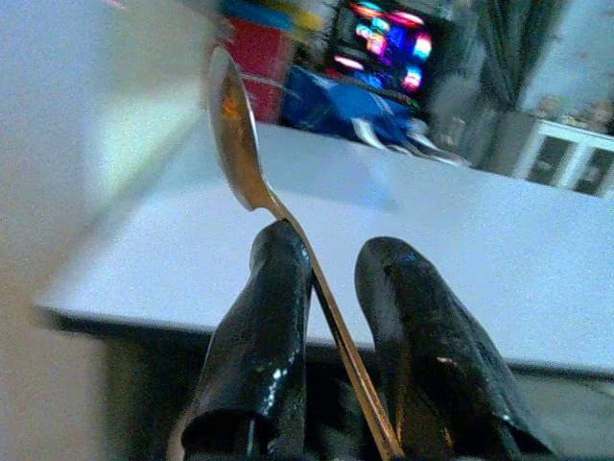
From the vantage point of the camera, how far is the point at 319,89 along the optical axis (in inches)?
35.95

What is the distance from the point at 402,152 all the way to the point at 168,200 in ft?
2.142

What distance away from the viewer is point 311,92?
0.914 meters

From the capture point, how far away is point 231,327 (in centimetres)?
6.4

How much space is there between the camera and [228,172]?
124 mm

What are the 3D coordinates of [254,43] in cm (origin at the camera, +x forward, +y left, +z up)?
(83.0, 11.5, 39.1)

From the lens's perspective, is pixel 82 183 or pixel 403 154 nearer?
pixel 82 183

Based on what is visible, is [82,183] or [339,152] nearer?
[82,183]

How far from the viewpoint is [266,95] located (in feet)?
2.826

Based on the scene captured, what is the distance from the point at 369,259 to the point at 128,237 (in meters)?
0.244

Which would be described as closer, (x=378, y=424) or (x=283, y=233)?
(x=378, y=424)

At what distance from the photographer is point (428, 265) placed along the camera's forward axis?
0.260 ft

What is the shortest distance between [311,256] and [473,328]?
0.048 meters

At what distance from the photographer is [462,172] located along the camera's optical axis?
0.837m

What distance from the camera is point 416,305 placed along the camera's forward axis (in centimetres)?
6.8

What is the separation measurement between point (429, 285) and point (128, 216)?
294 mm

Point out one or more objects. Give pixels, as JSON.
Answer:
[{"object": "spoon", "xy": [236, 124]}]

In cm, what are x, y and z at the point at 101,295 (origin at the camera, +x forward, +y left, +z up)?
(22.9, 12.3, -4.2)
